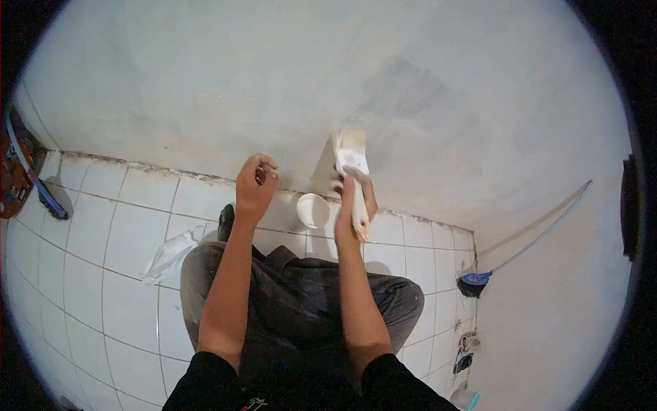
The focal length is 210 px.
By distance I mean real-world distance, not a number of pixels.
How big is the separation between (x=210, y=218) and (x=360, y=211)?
1.349 feet

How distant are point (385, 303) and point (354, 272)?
0.600ft

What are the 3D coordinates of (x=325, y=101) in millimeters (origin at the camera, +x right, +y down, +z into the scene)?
(15, -183, 329)

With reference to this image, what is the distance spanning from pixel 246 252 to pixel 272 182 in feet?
0.429

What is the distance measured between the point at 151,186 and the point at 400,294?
743 mm

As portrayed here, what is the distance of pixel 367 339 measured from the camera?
308 mm

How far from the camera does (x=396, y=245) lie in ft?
2.461

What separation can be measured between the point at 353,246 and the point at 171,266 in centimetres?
45.4

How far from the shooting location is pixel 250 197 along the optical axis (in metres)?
0.347

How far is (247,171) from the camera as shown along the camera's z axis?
352mm

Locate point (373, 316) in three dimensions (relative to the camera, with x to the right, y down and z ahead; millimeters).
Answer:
(99, 192, 324)

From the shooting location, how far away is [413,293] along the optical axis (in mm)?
468

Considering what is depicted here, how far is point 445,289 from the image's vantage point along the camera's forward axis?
79.9 centimetres

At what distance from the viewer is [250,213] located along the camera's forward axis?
0.348 meters

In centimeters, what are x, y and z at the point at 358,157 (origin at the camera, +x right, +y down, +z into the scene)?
(7.7, -9.3, 37.6)

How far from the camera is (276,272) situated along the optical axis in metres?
0.470

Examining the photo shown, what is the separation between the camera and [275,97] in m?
0.332

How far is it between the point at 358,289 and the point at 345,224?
11.9 cm
